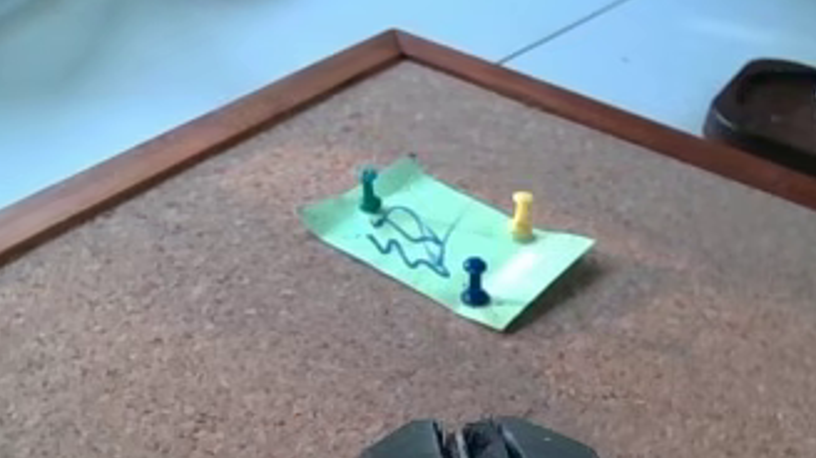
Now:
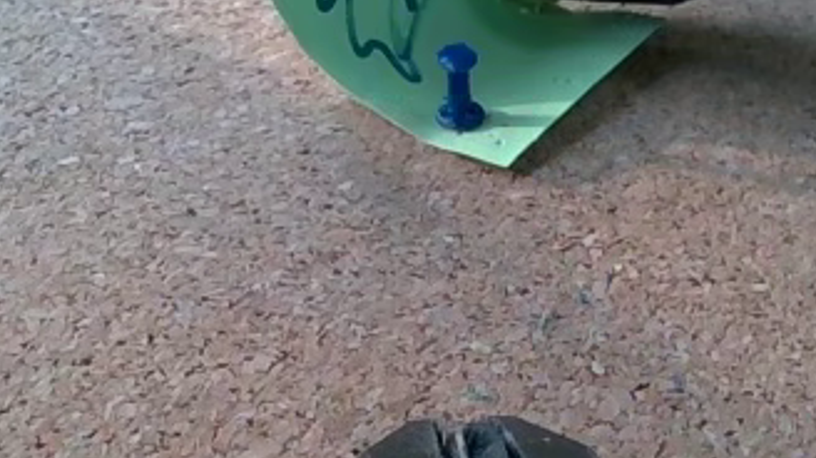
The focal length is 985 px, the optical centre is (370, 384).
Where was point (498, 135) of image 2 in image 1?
[496, 310]
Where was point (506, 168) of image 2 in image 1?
[501, 329]
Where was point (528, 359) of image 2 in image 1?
hidden
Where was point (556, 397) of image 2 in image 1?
hidden
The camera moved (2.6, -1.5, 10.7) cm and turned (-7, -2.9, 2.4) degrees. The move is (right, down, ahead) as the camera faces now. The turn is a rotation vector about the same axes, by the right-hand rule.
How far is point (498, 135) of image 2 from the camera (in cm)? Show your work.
In image 1: (496, 310)
Lens distortion: small
Corrected for the turn = (496, 310) rotated by (7, 2.9, -2.4) degrees = (544, 180)
Parallax in x = 544 - 498 = 46 px
Pixels from centre = 544 - 370 = 174 px
Depth = (focal length * move right - pixels from centre * move ahead) / parallax = (985 * 2.6 - 174 * 10.7) / 46 = (2561 - 1861.8) / 46 = 699.2 / 46 = 15.2 cm
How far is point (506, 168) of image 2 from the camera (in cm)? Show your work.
In image 1: (501, 329)
Lens distortion: small
Corrected for the turn = (501, 329) rotated by (7, 2.9, -2.4) degrees = (549, 199)
Parallax in x = 549 - 506 = 43 px
Pixels from centre = 549 - 370 = 179 px
Depth = (focal length * move right - pixels from centre * move ahead) / parallax = (985 * 2.6 - 179 * 10.7) / 43 = (2561 - 1915.3) / 43 = 645.7 / 43 = 15.0 cm
